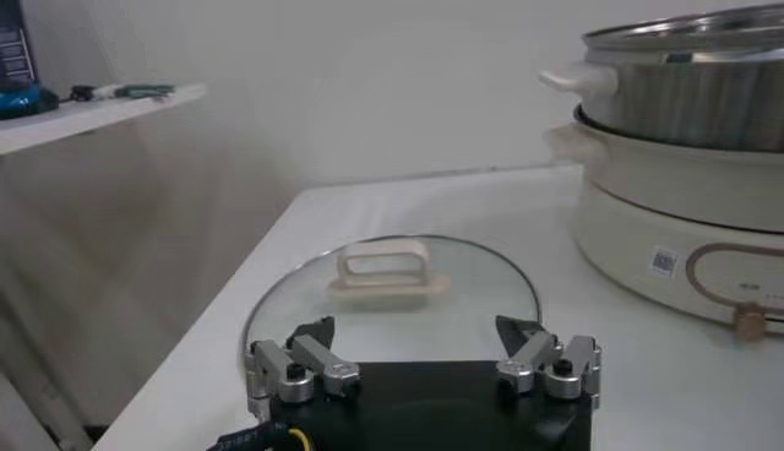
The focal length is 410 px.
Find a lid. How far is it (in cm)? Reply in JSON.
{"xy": [429, 321], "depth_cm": 37.7}
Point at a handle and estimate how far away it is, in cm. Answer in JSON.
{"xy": [586, 79], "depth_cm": 32.7}
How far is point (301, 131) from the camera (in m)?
0.73
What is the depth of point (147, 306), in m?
0.95
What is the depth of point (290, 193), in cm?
78.7
